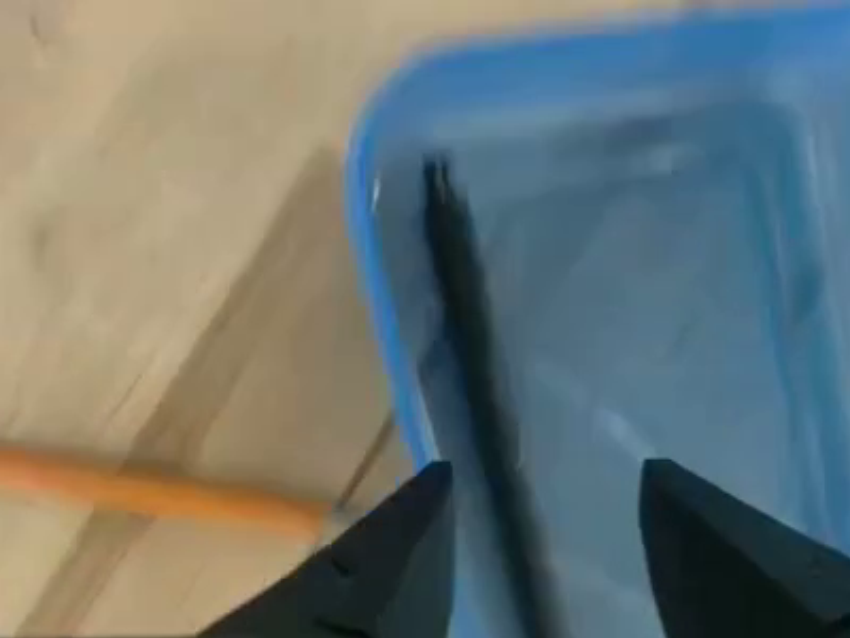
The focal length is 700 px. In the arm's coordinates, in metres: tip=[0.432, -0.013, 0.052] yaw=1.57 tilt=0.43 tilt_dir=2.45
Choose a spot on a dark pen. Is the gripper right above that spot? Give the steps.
Dark pen: at (496, 441)
Spot straight below the gripper: (472, 449)
Error right in the picture ≈ 0.005 m
Error up in the picture ≈ 0.002 m
Picture right, in the arm's axes = (cos(yaw), sin(yaw)) = (cos(1.57), sin(1.57)) = (0.001, 1.000)
Picture up, in the arm's axes = (-sin(yaw), cos(yaw)) = (-1.000, 0.001)
Move = error right × picture right + error up × picture up = 0.005 × (0.001, 1.000) + 0.002 × (-1.000, 0.001) = (-0.002, 0.005) m
Goal = tip + move = (0.432, -0.013) + (-0.002, 0.005) = (0.430, -0.008) m
Distance to move = √((-0.002)² + 0.005²) = 0.005 m
Lined up (within 0.02 m)? 0.005 < 0.02, so yes
